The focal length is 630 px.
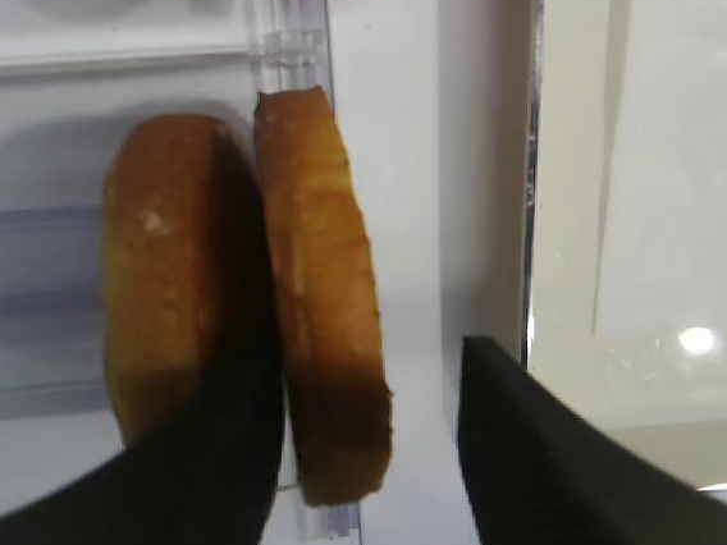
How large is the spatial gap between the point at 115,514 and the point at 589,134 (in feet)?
0.579

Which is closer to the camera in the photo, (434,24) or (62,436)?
(434,24)

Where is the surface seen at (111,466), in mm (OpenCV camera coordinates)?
(-29, 23, 76)

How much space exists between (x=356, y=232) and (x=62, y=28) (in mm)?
128

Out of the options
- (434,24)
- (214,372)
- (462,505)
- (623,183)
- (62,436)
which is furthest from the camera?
(462,505)

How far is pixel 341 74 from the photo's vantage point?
0.611 feet

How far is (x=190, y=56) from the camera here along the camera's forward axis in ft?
0.597

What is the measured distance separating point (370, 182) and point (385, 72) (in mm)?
35

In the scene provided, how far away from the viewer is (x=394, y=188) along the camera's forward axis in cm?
20.1

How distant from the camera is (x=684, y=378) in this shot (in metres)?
0.235

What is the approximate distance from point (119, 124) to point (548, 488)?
0.541 ft

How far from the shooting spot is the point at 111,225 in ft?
0.366

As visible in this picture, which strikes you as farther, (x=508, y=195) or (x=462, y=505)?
(x=462, y=505)

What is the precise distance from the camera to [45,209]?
198 millimetres

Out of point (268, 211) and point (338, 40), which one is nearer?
point (268, 211)

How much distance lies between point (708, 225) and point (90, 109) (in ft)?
0.662

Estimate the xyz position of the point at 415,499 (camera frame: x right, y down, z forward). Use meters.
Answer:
(0.020, 0.089, 0.253)

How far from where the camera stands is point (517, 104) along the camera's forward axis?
19.2cm

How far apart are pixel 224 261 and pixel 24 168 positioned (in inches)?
4.32

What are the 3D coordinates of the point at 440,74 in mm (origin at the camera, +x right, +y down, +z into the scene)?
(24, -60, 188)

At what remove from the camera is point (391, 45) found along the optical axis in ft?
0.603

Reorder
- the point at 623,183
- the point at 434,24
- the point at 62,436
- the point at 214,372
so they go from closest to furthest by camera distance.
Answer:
the point at 214,372 < the point at 434,24 < the point at 623,183 < the point at 62,436

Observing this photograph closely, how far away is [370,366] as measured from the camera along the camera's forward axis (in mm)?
105
